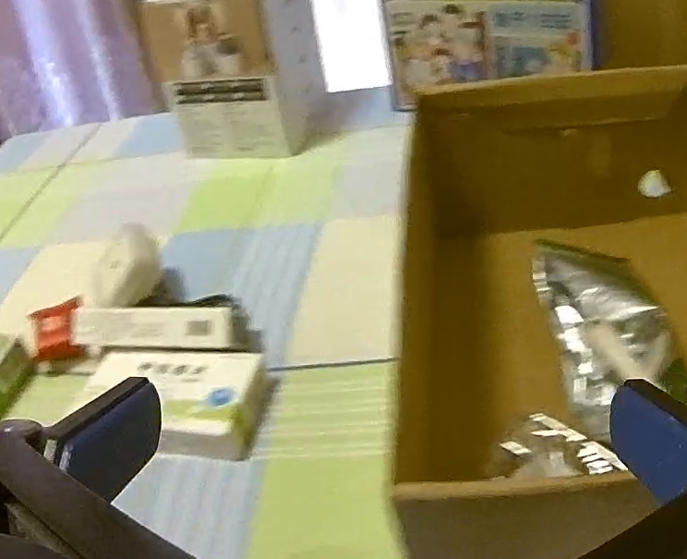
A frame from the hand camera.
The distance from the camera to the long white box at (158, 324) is 45 cm.
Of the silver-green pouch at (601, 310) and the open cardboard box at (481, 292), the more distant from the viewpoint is the open cardboard box.
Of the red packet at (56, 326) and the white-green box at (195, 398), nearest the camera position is the white-green box.
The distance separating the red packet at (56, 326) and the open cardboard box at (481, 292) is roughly 32 cm.
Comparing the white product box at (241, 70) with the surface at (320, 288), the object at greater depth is the white product box at (241, 70).
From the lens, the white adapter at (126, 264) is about 50 cm away.
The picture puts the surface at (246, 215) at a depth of 62 cm.
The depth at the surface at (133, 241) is 52 cm.
